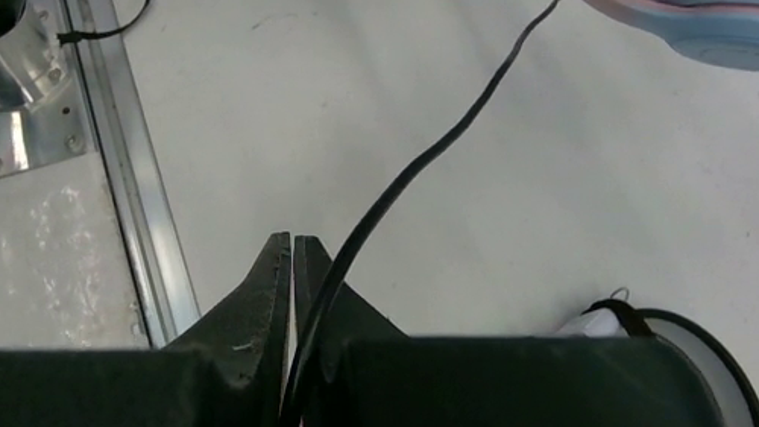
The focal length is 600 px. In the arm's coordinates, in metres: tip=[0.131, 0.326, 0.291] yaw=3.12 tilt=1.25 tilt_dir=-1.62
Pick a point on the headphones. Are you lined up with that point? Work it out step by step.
Headphones: pixel (708, 3)
Where the gripper would land if lowered straight down: (265, 343)
Offset right in the picture ≈ 0.201 m
Offset up in the picture ≈ 0.130 m
Picture right, in the arm's axes = (cos(yaw), sin(yaw)) = (cos(3.12), sin(3.12)) = (-1.000, 0.022)
Picture up, in the arm's axes = (-sin(yaw), cos(yaw)) = (-0.022, -1.000)
Move = offset right · picture right + offset up · picture up = 0.201 · (-1.000, 0.022) + 0.130 · (-0.022, -1.000) = (-0.204, -0.126) m
New position = tip + move = (0.131, 0.326) + (-0.204, -0.126) = (-0.073, 0.200) m
Length of the move = √((-0.204)² + (-0.126)²) = 0.240 m
Lined up (within 0.02 m)? 0.240 ≥ 0.02, so no
